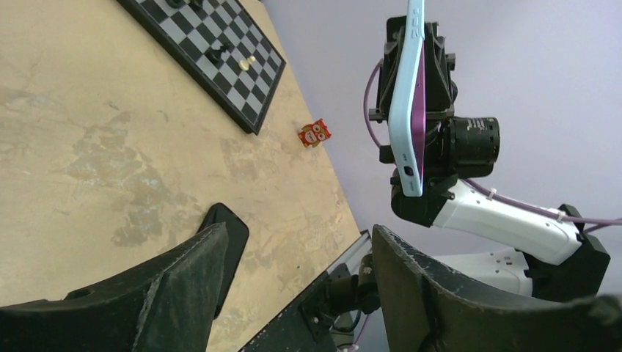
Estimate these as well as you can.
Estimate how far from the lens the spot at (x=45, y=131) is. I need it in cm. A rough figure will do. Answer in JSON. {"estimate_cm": 31}
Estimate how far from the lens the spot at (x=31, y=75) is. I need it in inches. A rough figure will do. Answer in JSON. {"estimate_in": 13}
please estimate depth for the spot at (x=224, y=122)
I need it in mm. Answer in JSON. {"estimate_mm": 547}
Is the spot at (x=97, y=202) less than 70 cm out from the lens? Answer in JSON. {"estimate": true}
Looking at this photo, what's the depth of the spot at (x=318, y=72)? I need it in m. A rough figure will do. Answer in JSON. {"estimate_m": 0.86}
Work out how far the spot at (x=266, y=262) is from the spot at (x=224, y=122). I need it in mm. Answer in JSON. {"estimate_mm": 251}
